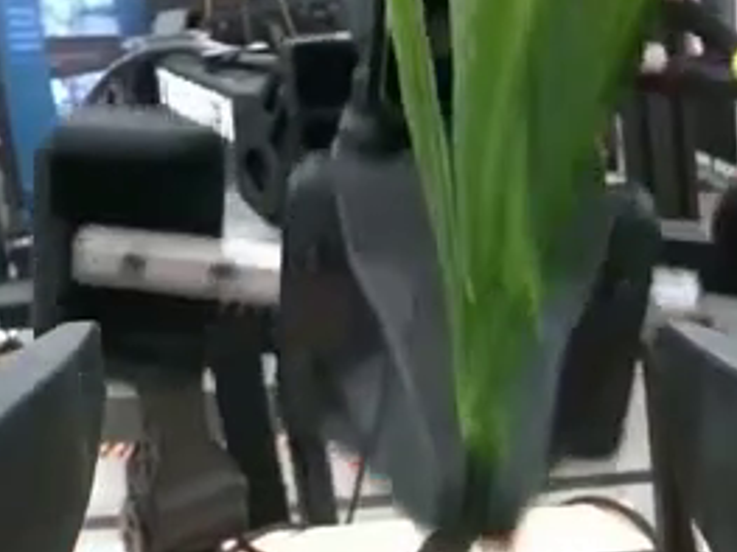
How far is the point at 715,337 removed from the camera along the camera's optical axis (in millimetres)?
104

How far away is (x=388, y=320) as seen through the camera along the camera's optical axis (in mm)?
152

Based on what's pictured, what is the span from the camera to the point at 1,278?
128.6cm

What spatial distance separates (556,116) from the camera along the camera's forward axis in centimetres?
11.9

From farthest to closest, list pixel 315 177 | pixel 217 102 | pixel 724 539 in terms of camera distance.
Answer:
pixel 217 102
pixel 315 177
pixel 724 539

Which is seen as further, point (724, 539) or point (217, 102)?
point (217, 102)

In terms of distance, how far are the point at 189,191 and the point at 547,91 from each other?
0.326ft

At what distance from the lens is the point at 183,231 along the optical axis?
0.200m

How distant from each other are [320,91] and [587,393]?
0.149 meters

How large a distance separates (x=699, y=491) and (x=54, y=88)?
1287 mm

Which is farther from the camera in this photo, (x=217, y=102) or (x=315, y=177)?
(x=217, y=102)

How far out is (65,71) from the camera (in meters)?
1.307

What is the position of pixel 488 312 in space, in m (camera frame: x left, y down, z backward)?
(-0.016, 0.005, -0.126)

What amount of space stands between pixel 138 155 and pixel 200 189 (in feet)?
0.050

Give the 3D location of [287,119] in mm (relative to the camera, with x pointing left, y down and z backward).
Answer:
(27, -52, -294)

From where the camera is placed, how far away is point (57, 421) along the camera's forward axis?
90mm

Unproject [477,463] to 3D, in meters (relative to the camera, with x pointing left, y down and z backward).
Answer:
(-0.014, 0.025, -0.124)

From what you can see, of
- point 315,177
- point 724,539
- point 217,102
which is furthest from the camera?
point 217,102

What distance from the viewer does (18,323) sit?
1266 mm

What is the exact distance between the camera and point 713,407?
102 millimetres

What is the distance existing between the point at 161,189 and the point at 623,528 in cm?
67.2

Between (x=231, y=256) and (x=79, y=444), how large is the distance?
10.2 cm
